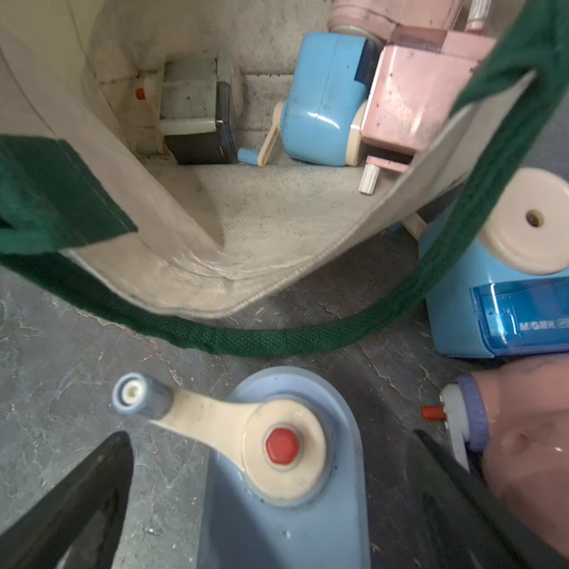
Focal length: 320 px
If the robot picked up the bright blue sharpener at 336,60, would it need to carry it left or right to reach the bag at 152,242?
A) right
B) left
B
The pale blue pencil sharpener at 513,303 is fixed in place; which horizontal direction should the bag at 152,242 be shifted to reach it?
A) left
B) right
B
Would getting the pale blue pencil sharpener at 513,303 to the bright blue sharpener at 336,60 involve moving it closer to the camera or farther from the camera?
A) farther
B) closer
A
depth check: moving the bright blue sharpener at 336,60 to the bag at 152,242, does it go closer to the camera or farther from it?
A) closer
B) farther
A
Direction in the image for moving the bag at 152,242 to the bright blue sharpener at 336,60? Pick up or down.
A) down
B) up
B
